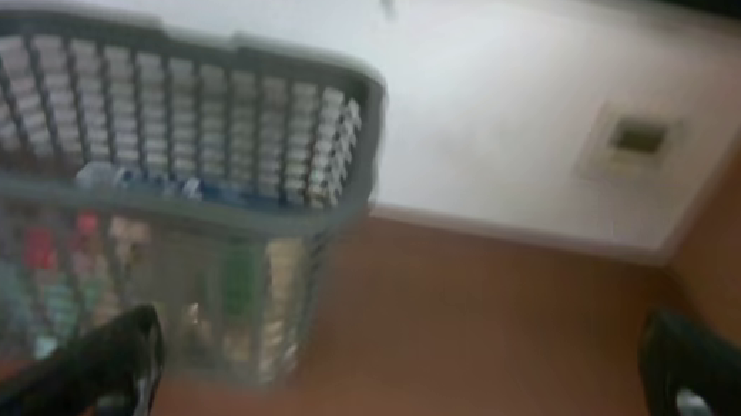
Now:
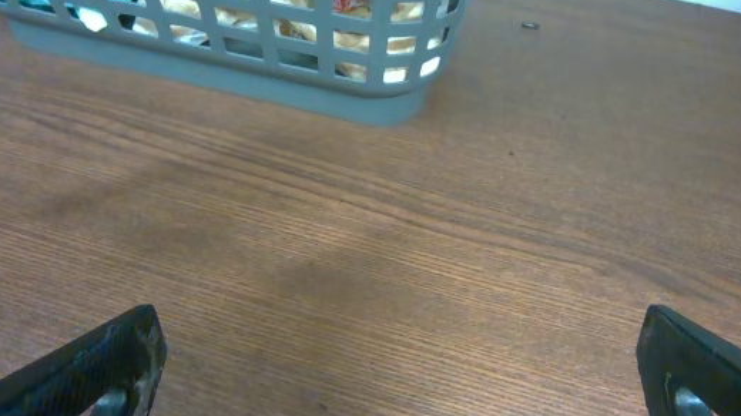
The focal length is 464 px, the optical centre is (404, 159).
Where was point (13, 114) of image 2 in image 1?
out of view
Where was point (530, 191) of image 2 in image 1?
out of view
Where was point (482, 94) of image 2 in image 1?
[333, 342]
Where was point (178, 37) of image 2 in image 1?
hidden
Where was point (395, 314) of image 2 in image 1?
out of view
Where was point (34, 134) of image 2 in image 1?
out of view
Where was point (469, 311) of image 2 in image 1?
out of view
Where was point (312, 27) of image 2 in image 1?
[210, 342]
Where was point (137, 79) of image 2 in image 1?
hidden
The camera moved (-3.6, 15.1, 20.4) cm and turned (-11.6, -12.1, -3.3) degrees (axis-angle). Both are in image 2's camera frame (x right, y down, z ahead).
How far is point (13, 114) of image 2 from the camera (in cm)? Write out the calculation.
Same point in image 1: out of view, so can't triangulate
Depth by eye ≈ 30.5 cm
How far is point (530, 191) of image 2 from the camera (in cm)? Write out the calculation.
Same point in image 1: out of view, so can't triangulate
Depth by eye ≈ 30.6 cm
